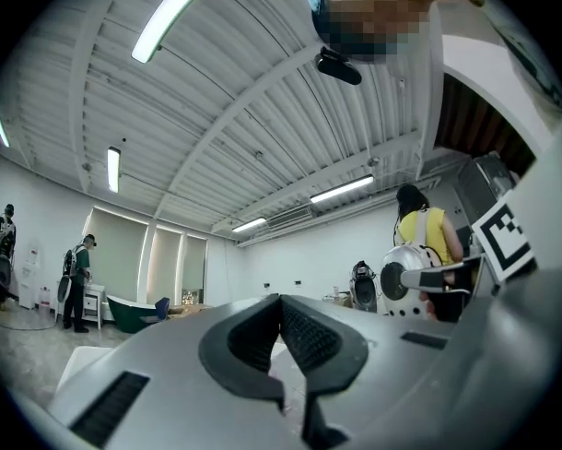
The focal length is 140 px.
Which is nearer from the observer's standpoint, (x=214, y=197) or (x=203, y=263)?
(x=214, y=197)

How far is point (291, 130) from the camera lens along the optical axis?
5.398 feet

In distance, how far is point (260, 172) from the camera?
238.6cm

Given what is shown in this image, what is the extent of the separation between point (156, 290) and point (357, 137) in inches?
215.75

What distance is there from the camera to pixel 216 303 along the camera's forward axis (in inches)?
155.10

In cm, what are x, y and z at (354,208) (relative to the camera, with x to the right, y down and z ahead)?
(172.2, -38.0, 306.3)

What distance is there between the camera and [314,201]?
2656mm

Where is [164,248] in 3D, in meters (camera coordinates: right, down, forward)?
(-3.304, 0.669, 3.234)

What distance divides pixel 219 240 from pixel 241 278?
1.68 meters

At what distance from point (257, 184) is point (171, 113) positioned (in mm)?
1834

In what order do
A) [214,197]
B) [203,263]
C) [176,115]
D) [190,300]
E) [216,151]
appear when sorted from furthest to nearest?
[203,263] > [190,300] > [214,197] > [216,151] > [176,115]

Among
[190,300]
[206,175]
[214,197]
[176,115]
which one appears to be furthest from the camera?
[190,300]

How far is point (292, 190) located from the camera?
264.8 centimetres

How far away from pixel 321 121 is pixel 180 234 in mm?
4566

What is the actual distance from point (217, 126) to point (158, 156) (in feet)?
4.18

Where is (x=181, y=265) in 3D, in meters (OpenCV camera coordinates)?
(-2.922, 1.179, 3.473)

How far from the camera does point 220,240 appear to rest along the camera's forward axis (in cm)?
482.3

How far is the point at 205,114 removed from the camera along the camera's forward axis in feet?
4.29

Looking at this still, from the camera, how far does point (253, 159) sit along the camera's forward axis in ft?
6.76

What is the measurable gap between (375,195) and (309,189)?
1721 millimetres

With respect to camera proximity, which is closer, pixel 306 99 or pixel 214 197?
pixel 306 99

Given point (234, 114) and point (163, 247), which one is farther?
point (163, 247)

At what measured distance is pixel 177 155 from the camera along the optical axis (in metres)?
1.74
